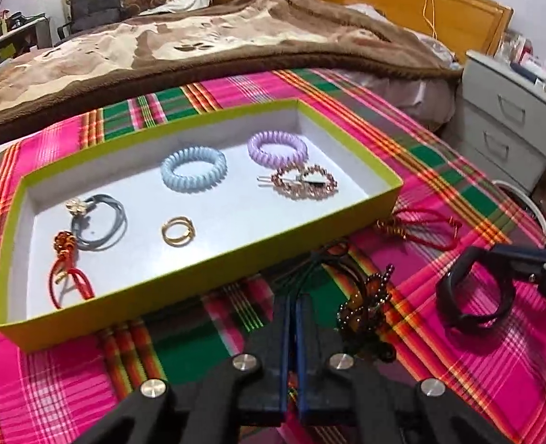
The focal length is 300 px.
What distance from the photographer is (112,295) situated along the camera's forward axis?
0.409 ft

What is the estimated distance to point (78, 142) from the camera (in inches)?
10.97

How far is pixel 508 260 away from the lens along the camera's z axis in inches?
5.79

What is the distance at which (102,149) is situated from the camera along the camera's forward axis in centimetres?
21.9

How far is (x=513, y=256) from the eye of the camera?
0.473 feet

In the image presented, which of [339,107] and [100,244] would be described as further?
[339,107]

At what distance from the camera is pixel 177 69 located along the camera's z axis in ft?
1.580

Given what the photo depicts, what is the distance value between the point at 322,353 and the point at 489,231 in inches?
8.99

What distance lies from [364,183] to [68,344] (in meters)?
0.244

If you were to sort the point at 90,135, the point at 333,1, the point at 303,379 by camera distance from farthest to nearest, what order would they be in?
1. the point at 333,1
2. the point at 90,135
3. the point at 303,379

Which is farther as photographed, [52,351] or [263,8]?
[263,8]

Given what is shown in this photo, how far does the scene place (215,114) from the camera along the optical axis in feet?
0.839

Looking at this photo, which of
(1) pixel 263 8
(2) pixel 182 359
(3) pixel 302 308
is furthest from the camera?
(1) pixel 263 8

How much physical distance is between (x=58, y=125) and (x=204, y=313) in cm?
34.2

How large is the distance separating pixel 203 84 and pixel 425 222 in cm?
33.9

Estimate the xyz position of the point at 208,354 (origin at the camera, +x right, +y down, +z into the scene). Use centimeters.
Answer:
(-3.4, 6.9, 14.2)

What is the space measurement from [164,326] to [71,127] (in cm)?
30.5

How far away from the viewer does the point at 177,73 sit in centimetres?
47.8

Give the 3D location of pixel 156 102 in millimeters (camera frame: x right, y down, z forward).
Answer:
(-153, -153, 339)

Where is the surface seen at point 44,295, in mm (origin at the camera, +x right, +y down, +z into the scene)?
(-155, 48, 150)

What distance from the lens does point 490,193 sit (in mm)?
255

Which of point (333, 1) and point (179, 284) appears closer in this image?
point (179, 284)

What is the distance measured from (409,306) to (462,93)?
36.48 inches
